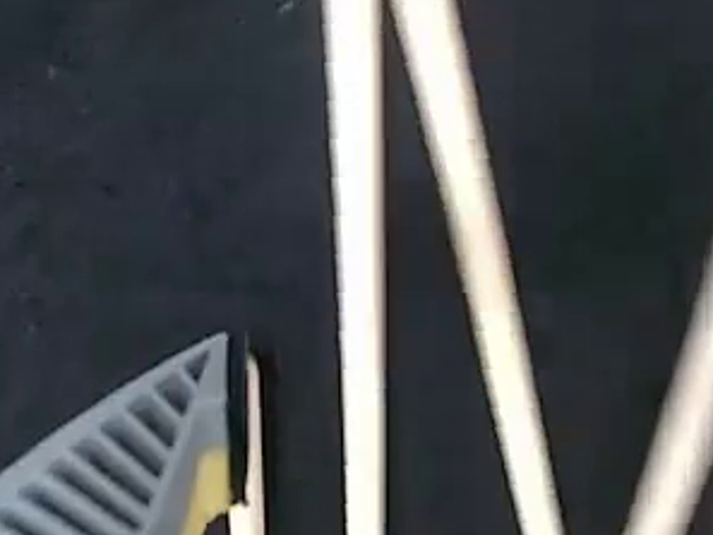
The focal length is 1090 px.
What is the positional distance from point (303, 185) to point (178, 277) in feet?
0.08

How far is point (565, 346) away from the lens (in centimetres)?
16.8

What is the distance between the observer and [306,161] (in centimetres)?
15.2

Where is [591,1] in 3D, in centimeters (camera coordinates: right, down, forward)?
(3.0, -3.4, 14.1)

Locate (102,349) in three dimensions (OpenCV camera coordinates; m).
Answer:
(-0.039, 0.013, 0.167)

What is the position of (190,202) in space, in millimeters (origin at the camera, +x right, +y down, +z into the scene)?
(-24, -9, 155)

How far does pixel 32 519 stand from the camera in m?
0.10

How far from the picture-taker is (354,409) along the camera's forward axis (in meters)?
0.17

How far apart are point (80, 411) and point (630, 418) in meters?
0.09

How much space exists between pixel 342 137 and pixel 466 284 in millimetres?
30

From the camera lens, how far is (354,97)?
5.75 inches

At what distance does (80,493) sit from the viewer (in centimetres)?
10.4

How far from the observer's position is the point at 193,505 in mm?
112

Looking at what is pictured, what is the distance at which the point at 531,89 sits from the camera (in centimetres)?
14.7

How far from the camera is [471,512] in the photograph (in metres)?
0.19

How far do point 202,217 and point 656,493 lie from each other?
0.09m

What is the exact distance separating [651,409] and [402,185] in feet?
0.18
